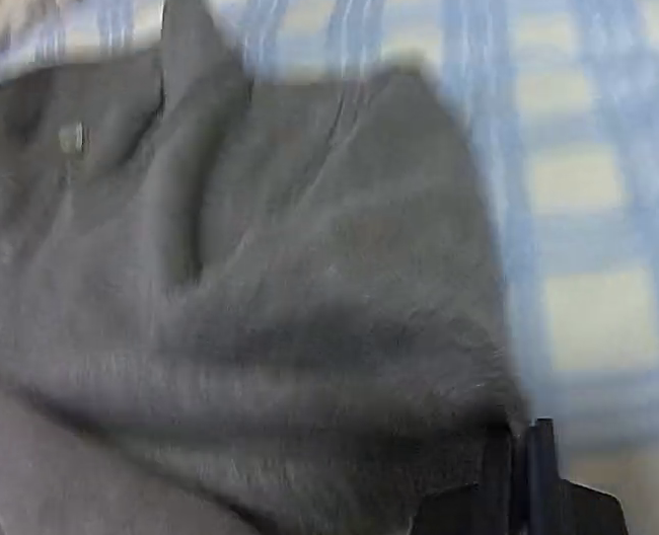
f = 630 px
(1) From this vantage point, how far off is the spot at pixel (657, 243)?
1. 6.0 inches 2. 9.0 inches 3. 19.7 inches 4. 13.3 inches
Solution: 1
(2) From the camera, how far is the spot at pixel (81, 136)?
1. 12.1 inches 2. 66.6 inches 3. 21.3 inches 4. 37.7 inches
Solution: 1
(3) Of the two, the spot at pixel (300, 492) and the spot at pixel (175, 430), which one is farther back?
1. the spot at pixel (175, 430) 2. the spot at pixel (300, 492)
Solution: 1
